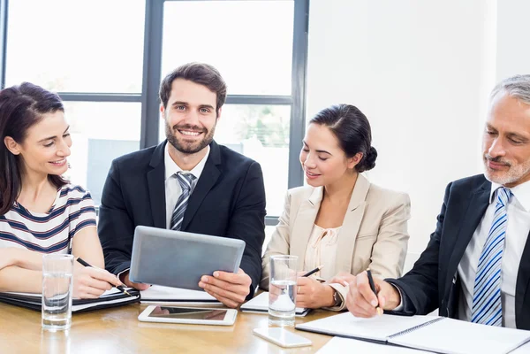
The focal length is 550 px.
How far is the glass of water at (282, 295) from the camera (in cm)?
146.2
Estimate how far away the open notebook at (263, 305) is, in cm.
159.5
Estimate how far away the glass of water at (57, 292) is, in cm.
134.1
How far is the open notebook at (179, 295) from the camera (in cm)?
170.3
